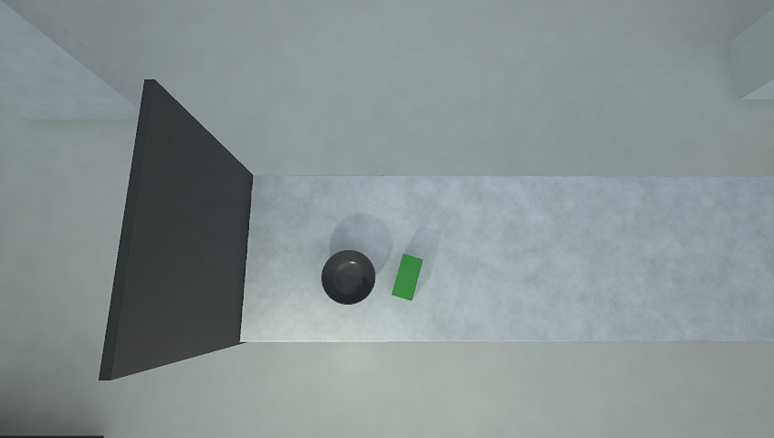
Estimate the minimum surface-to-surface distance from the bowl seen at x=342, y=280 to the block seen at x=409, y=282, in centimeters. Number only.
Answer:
6
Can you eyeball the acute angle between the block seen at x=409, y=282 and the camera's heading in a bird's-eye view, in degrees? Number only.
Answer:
15
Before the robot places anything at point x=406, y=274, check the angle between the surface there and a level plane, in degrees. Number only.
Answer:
0
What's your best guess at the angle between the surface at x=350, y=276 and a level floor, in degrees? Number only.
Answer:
0
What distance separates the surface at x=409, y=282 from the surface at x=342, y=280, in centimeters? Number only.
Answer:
21
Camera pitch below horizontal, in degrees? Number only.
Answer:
78
